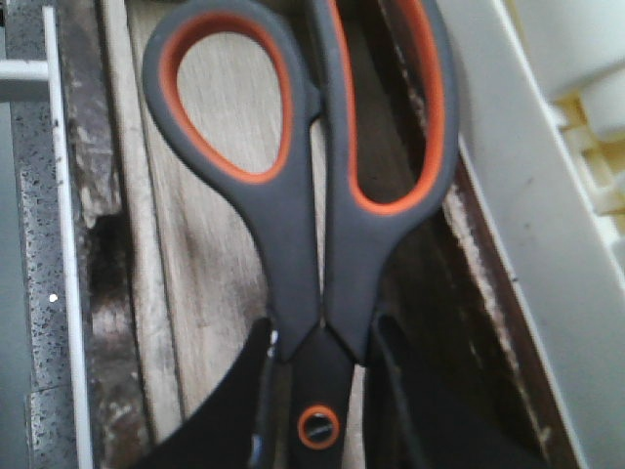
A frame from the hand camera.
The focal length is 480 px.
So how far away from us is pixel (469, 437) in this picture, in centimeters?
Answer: 6 cm.
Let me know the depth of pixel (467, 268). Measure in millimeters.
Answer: 125 mm.
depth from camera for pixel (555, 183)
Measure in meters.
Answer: 0.11 m.
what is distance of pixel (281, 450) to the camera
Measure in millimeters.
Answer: 66 mm.
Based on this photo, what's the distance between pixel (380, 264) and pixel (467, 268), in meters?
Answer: 0.04 m.
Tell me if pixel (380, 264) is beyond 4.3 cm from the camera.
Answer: Yep.
